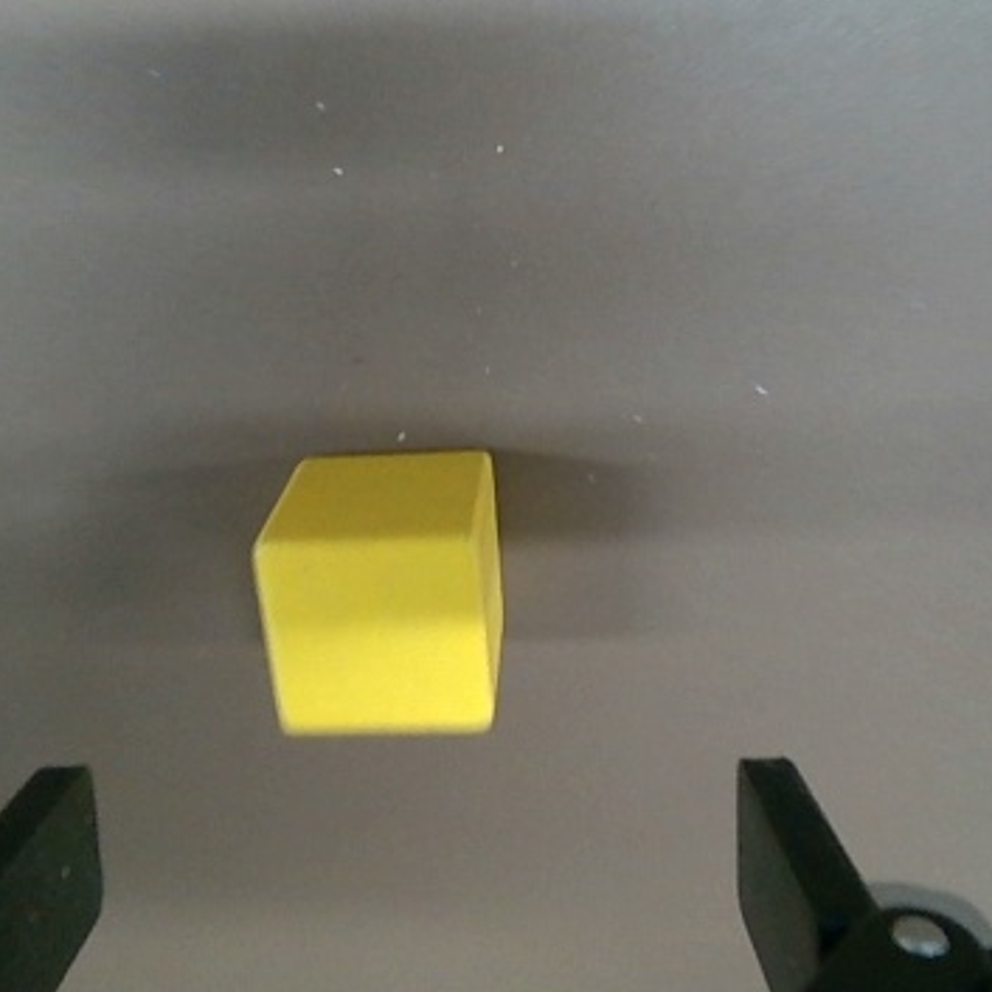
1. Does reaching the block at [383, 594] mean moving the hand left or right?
Left.
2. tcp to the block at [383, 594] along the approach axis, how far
0.081 m.
